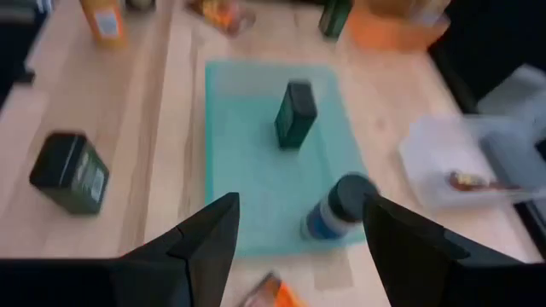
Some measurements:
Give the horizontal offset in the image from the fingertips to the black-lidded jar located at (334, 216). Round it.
5 centimeters to the right

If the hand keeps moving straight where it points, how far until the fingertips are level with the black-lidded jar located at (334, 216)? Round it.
~13 centimeters

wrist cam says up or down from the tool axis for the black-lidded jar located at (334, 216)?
down

